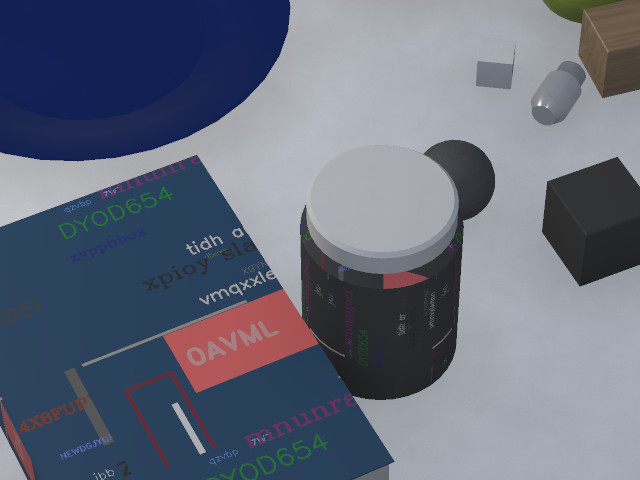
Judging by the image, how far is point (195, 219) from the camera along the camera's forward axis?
3.627 ft

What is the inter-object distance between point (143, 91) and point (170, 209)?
0.12 metres

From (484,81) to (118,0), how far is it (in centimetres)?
21.8

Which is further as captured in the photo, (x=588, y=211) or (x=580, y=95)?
(x=580, y=95)

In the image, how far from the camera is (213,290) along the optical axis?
3.527 feet

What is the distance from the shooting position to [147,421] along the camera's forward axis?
1023 mm

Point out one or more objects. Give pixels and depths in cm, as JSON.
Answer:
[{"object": "cube", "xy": [495, 63], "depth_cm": 120.1}, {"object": "jar", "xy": [382, 269], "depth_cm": 99.7}]

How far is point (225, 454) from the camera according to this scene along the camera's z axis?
3.315 ft

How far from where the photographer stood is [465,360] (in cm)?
109.0

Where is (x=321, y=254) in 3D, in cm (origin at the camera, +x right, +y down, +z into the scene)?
(0.1, 0.7, 101.2)

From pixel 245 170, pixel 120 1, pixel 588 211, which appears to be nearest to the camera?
pixel 588 211

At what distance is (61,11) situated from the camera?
125.3 centimetres

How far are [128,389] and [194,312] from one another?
5.5 centimetres

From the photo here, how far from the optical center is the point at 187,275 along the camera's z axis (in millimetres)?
1081

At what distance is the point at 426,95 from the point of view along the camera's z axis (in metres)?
1.21

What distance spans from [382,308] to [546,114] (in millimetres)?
219

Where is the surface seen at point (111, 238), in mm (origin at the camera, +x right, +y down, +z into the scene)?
(-105, -1, 1098)
